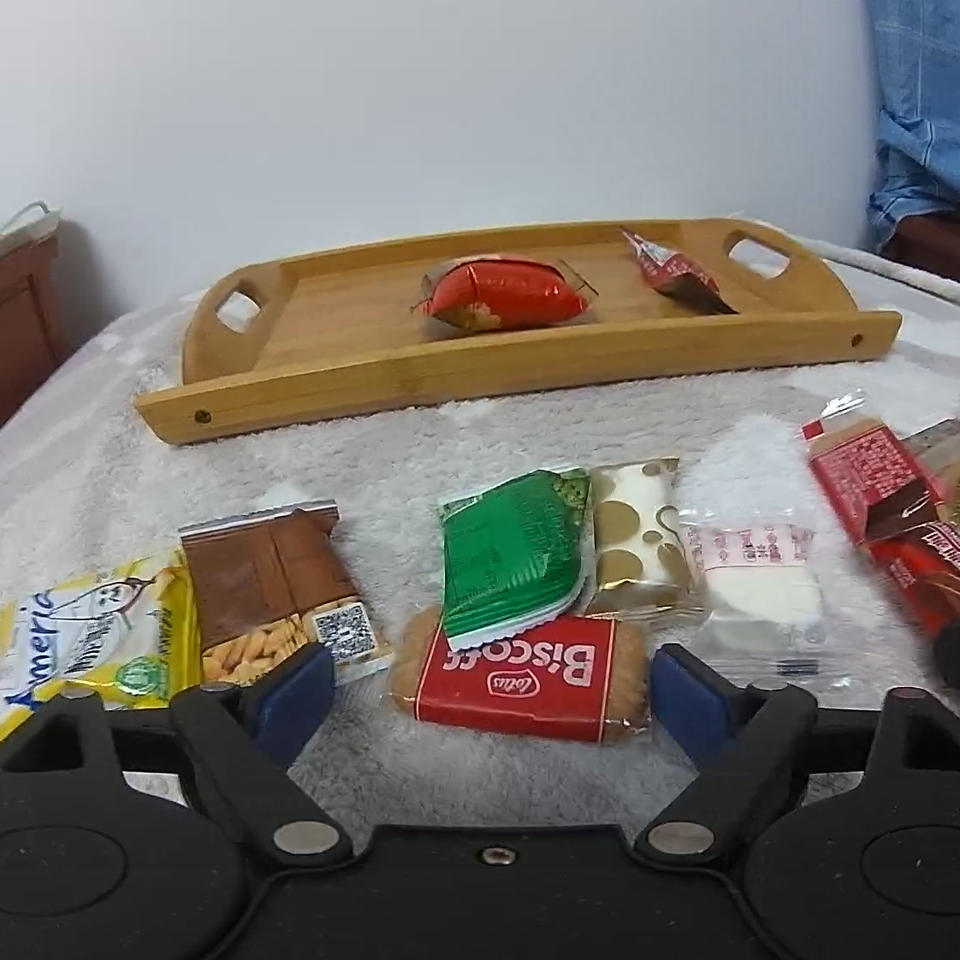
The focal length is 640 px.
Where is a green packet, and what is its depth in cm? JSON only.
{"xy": [515, 550], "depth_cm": 16.8}
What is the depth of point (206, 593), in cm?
17.9
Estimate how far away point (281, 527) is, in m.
0.193
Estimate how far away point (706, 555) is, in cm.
17.4
